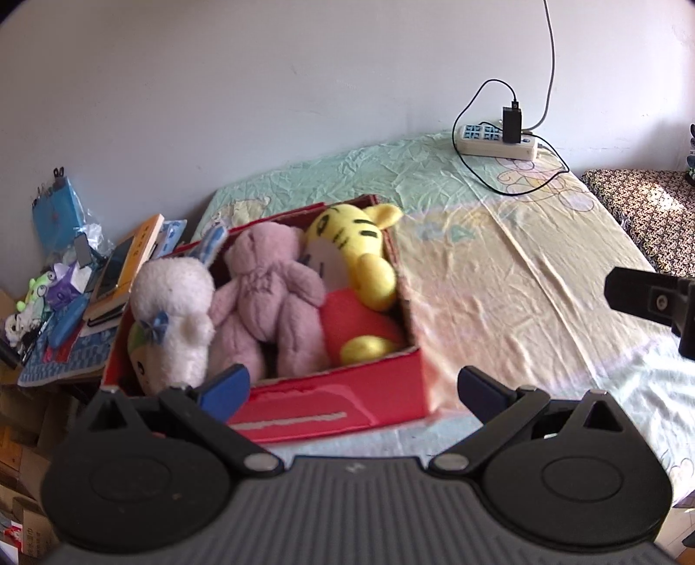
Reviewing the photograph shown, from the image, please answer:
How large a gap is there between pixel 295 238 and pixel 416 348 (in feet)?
0.480

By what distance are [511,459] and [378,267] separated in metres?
0.183

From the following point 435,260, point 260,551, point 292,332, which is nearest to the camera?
point 260,551

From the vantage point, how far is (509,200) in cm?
46.9

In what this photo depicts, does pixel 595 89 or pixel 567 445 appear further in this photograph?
pixel 595 89

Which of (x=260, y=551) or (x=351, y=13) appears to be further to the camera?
(x=351, y=13)

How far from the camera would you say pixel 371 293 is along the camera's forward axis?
23.4cm

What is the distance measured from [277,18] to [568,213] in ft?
2.096

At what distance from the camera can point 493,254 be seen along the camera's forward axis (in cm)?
40.3

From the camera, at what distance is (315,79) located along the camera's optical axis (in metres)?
0.565

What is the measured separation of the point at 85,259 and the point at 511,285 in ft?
3.035

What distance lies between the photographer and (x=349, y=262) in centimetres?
24.9

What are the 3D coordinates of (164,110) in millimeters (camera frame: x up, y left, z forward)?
(403, 439, 552)

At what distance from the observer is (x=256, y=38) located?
1.569 feet

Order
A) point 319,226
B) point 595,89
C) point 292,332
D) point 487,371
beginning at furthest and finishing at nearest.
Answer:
point 595,89 > point 487,371 > point 319,226 > point 292,332

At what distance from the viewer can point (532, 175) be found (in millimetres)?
501

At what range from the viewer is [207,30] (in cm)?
44.1

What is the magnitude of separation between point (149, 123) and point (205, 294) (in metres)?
0.627

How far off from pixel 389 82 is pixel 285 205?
1.133 feet

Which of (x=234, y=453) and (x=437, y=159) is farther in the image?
(x=437, y=159)

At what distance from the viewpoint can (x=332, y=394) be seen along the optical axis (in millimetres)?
217

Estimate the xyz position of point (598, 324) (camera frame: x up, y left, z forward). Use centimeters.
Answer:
(-4.1, -27.8, 29.7)

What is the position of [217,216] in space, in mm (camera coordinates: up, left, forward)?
(151, 297, 624)
